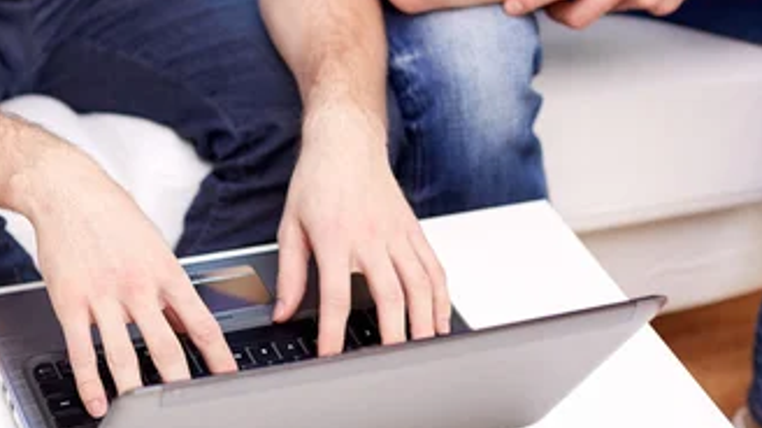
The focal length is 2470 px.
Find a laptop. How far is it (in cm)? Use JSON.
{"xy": [282, 389], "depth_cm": 156.2}
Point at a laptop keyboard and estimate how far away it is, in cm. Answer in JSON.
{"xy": [240, 343], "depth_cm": 176.1}
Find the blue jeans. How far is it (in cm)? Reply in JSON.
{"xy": [89, 61], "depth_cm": 219.9}
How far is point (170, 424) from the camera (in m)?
1.555
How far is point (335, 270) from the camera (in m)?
1.756
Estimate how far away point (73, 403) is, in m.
1.709
